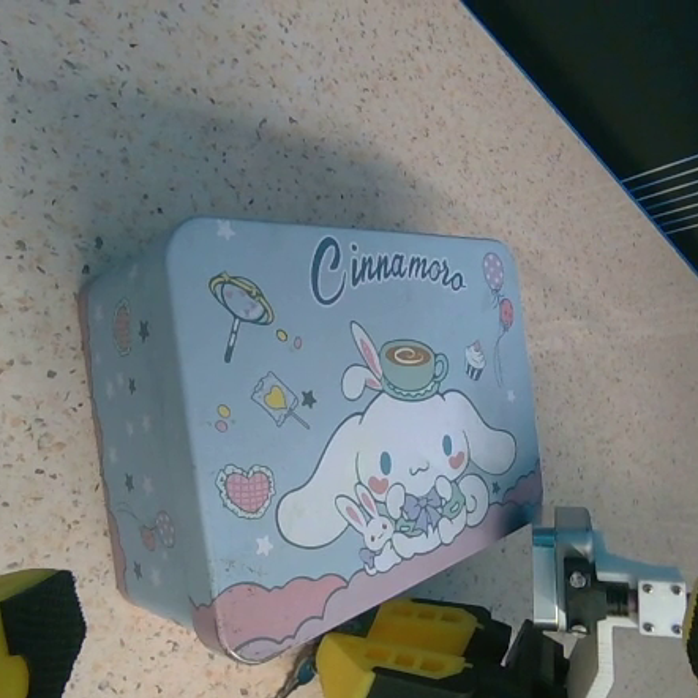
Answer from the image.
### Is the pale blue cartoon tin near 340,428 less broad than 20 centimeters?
yes

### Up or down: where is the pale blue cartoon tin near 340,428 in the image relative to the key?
up

